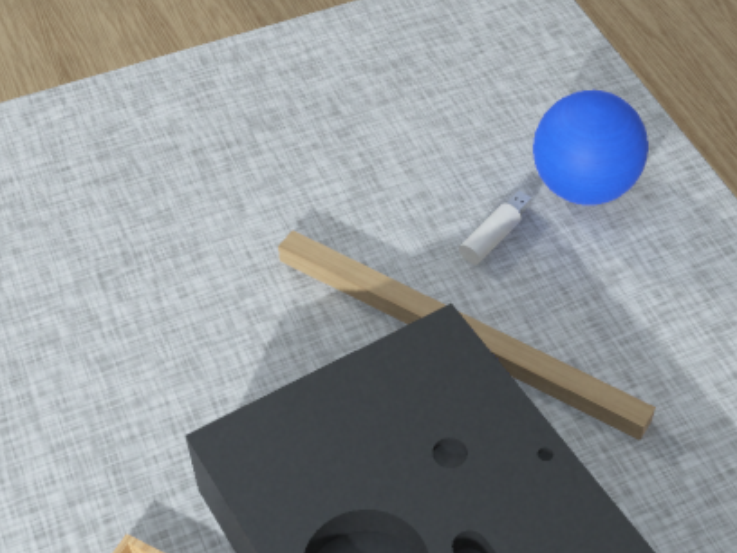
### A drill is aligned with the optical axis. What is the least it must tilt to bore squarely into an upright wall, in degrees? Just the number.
51

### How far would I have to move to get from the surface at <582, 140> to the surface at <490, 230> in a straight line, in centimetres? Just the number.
6.2

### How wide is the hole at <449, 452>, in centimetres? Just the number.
1.4

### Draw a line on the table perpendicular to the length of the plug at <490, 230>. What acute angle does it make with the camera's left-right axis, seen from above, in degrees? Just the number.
40

